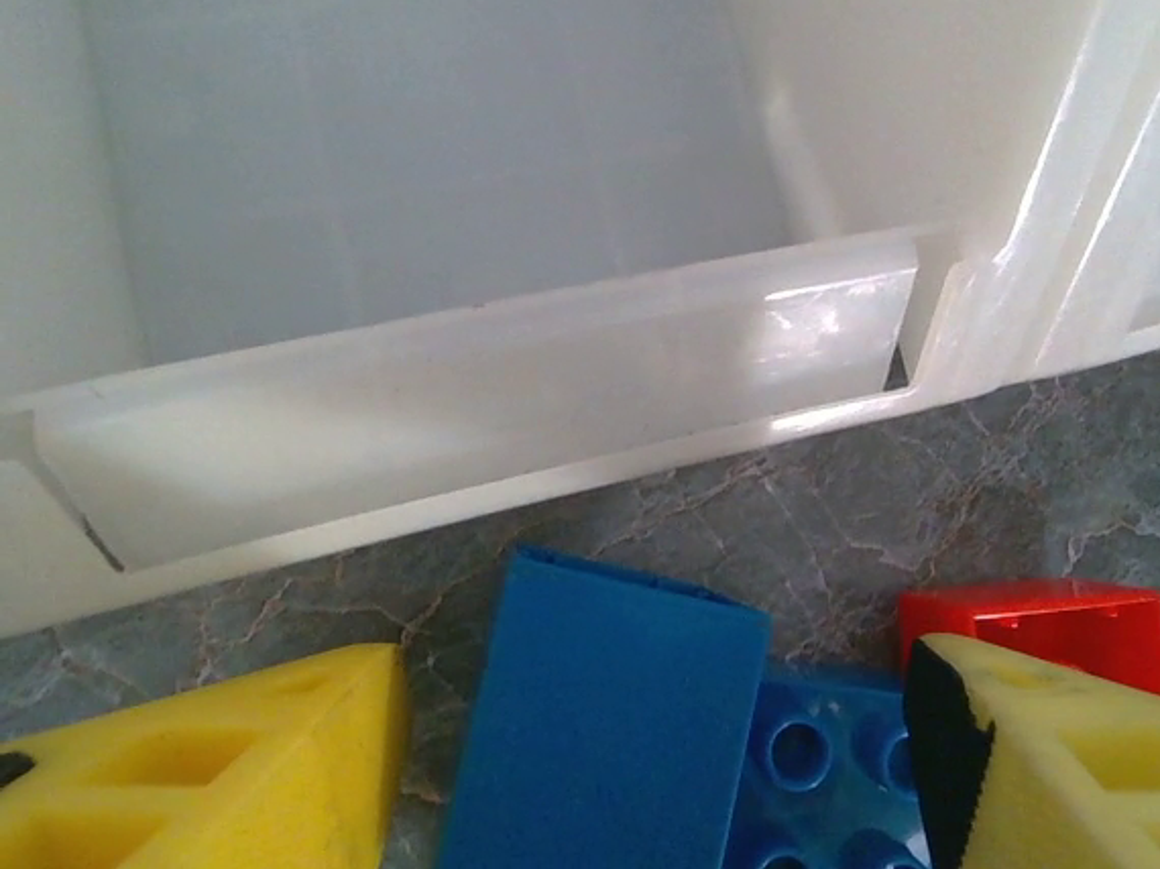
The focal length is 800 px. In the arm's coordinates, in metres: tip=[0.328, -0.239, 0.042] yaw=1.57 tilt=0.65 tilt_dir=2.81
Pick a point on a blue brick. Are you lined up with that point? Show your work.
Blue brick: pixel (601, 711)
Spot straight below the gripper: (651, 680)
Gap right in the picture ≈ -0.006 m
Gap up in the picture ≈ -0.003 m
Picture right, in the arm's axes = (cos(yaw), sin(yaw)) = (cos(1.57), sin(1.57)) = (0.001, 1.000)
Picture up, in the arm's axes = (-sin(yaw), cos(yaw)) = (-1.000, 0.001)
Move = gap right × picture right + gap up × picture up = -0.006 × (0.001, 1.000) + (-0.003) × (-1.000, 0.001) = (0.003, -0.006) m
New position = tip + move = (0.328, -0.239) + (0.003, -0.006) = (0.331, -0.245) m
Length of the move = √(0.003² + (-0.006)²) = 0.007 m
Lined up (within 0.02 m)? 0.007 < 0.02, so yes
